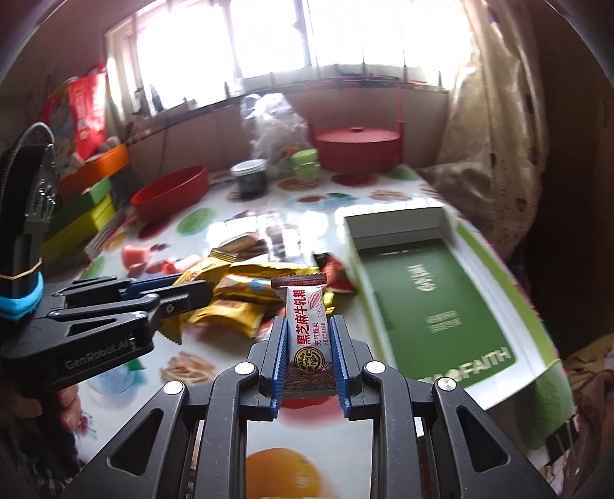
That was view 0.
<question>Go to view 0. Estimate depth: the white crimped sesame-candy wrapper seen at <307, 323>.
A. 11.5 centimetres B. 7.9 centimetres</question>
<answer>A.</answer>
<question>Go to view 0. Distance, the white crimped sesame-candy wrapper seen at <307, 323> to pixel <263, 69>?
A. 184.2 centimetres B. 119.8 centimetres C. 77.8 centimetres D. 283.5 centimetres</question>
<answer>C.</answer>
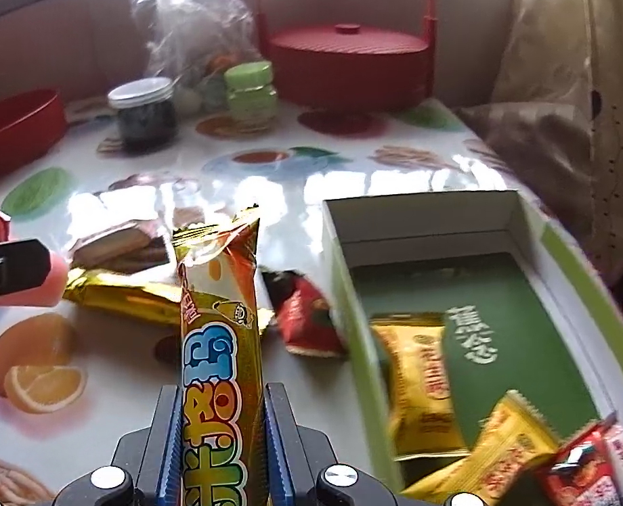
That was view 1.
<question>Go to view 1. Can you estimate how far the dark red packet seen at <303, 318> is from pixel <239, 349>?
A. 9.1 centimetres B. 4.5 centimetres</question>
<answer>A.</answer>
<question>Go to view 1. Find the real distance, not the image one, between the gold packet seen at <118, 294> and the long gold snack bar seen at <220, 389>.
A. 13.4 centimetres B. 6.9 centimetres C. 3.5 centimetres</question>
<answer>A.</answer>
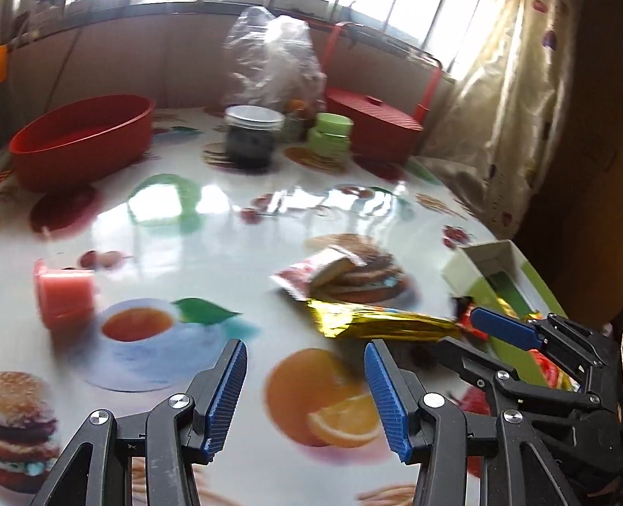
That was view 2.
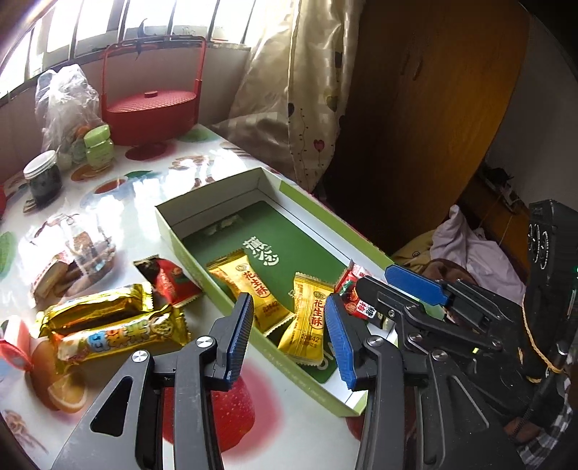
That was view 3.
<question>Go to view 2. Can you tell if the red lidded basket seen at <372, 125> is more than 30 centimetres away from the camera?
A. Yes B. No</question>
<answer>A.</answer>
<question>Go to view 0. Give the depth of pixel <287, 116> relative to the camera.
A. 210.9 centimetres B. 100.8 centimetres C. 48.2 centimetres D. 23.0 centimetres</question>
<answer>C.</answer>
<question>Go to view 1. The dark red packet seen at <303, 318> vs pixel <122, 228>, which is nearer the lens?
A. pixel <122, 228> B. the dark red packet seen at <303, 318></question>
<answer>B.</answer>
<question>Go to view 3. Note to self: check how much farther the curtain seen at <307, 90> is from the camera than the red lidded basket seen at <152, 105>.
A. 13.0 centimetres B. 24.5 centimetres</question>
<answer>B.</answer>
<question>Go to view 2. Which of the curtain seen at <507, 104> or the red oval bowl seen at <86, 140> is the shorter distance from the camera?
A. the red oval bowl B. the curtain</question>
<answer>A.</answer>
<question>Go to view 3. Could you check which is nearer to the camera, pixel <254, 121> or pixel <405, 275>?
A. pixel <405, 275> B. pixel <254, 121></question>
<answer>A.</answer>
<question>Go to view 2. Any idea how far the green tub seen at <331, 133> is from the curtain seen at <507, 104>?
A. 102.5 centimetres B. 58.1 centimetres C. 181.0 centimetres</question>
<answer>B.</answer>
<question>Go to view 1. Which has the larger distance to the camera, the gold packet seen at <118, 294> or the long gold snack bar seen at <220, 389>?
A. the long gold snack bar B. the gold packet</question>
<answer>B.</answer>
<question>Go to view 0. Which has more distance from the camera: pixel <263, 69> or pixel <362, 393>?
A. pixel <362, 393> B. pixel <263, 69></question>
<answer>B.</answer>
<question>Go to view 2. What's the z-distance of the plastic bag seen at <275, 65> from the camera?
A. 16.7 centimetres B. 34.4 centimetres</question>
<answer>B.</answer>
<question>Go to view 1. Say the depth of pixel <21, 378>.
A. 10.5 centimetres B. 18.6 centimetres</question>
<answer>B.</answer>
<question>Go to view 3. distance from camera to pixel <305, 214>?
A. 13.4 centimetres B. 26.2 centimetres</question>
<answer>B.</answer>
